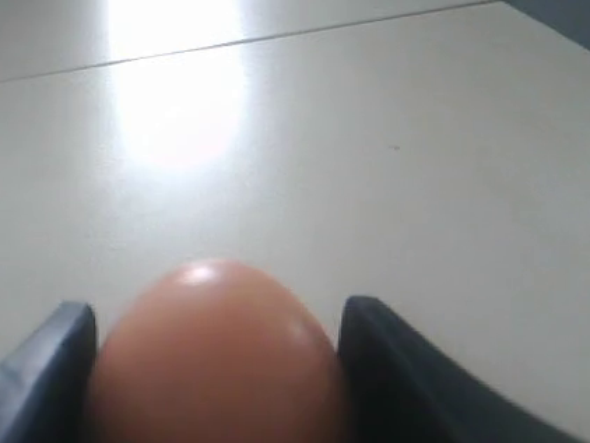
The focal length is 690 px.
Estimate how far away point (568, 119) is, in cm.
36.0
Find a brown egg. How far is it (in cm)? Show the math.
Pixel: (218, 433)
Edge pixels: (85, 410), (347, 410)
Apparent size = 347 − 85 = 262 px
Real size ≈ 3.7 cm
Distance from the camera = focal length × real size / apparent size = 690 × 3.7 / 262 = 9.7 cm
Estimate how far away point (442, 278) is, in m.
0.270
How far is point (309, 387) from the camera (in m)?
0.096
